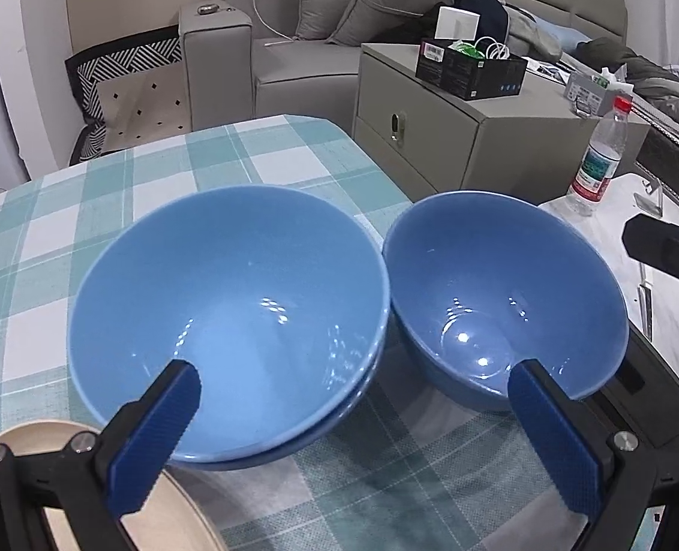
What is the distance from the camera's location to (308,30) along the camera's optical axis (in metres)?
1.201

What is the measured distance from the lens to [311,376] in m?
0.211

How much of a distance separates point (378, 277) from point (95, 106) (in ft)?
5.800

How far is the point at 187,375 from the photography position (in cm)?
10.1

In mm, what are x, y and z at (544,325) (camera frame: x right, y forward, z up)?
(154, 246, -40)

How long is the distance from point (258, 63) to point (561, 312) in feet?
3.569

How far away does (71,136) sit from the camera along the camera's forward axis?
1124 millimetres

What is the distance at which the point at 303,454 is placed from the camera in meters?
0.210

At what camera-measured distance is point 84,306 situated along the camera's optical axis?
0.556 ft

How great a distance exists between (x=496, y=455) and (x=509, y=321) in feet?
0.346

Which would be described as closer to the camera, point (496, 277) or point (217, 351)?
point (217, 351)

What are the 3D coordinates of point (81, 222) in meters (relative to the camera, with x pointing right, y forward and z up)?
(-0.293, 0.338, 0.055)

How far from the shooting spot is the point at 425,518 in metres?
0.183

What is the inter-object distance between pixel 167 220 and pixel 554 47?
5.088 ft

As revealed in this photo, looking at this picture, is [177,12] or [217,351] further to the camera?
[177,12]

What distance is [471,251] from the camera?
272 millimetres

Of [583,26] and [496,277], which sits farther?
[583,26]
